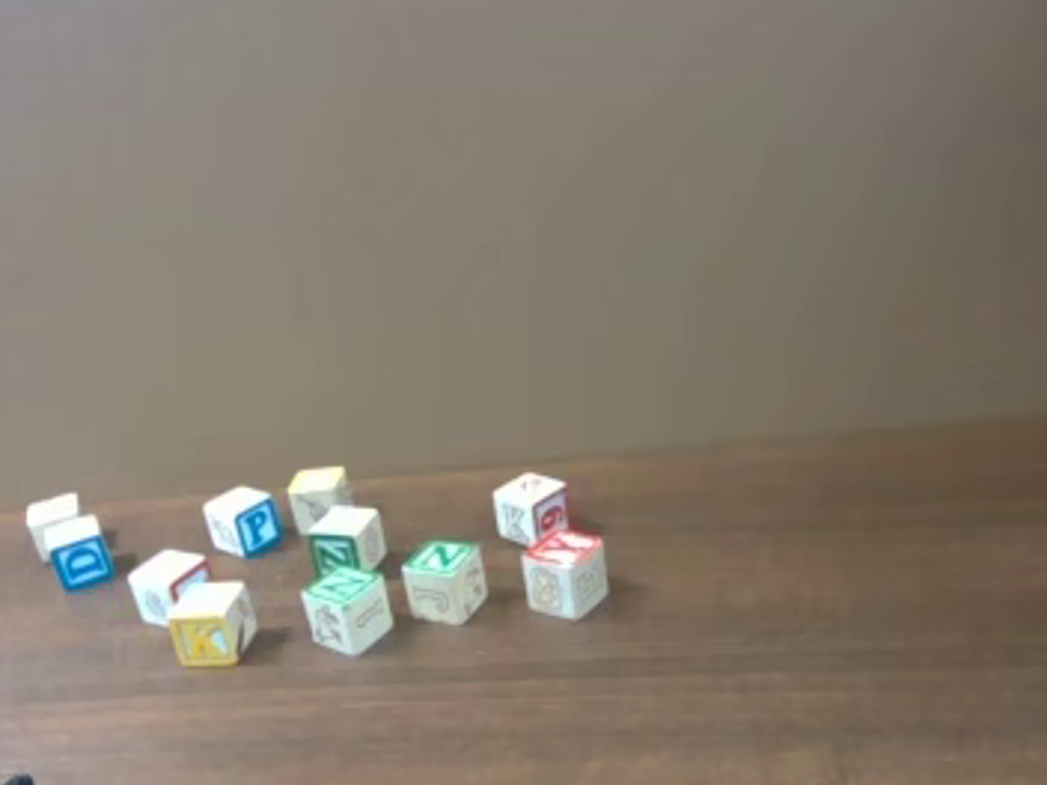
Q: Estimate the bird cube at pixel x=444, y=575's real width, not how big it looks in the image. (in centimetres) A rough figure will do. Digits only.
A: 4
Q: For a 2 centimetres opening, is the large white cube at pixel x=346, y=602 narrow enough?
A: No
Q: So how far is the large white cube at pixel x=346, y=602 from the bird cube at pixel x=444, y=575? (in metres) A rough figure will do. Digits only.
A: 0.05
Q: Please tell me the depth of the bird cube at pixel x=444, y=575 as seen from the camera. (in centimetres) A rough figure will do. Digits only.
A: 47
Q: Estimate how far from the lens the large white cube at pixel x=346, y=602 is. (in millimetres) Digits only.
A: 457
